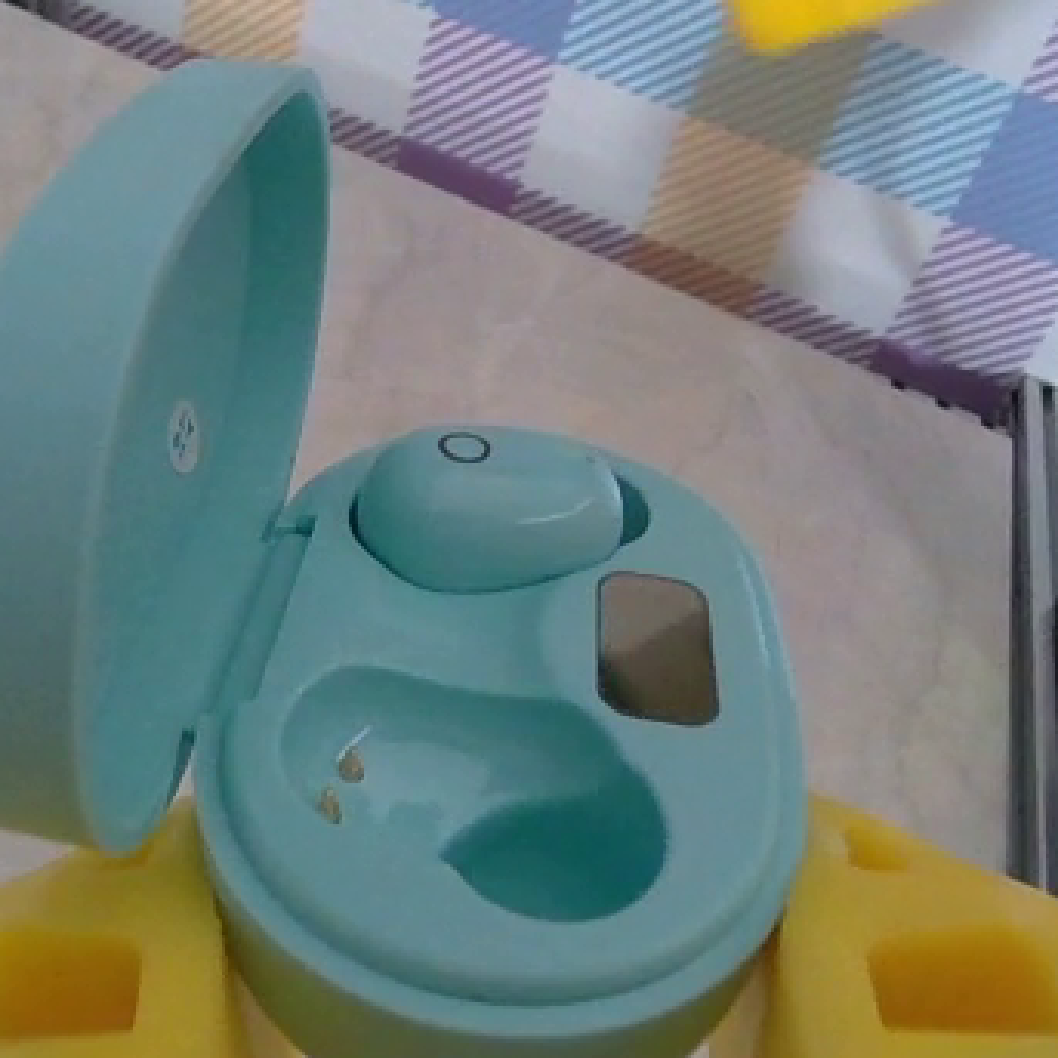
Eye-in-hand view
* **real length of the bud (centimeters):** 2.1
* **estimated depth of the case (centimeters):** 6.5
